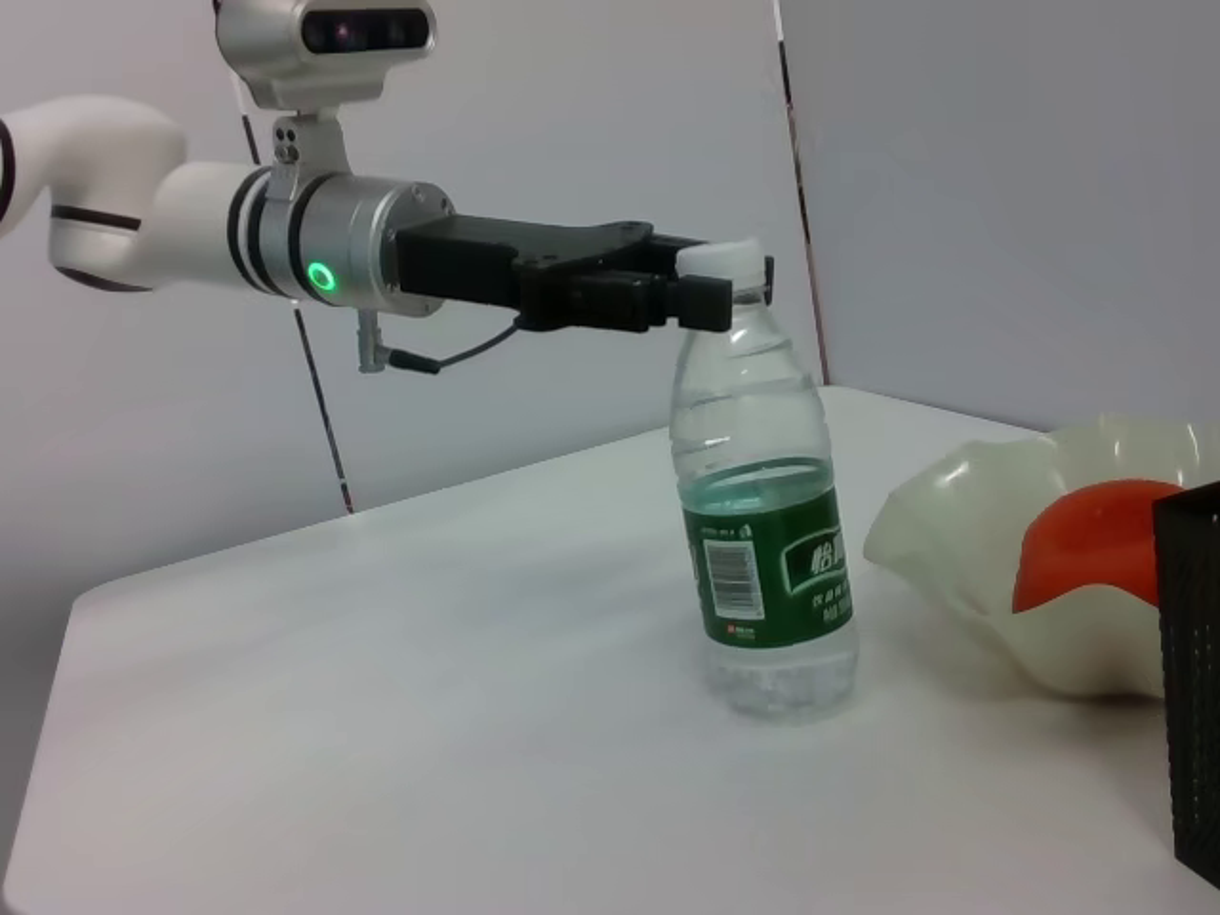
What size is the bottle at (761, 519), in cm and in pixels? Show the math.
True size ≈ 18.2 cm
Edges: (723, 245), (789, 717)
Apparent size = √((789 − 723)² + (717 − 245)²) = 477 px
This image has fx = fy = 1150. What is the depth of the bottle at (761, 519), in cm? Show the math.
Depth = focal length × true size ÷ apparent size = 1150 × 18.2 ÷ 477 = 43.9 cm
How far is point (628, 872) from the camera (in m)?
0.378
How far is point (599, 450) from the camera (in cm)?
89.0
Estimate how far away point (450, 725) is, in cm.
49.9
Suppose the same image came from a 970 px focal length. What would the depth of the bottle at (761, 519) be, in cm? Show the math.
Depth = focal length × true size ÷ apparent size = 970 × 18.2 ÷ 477 = 37.0 cm
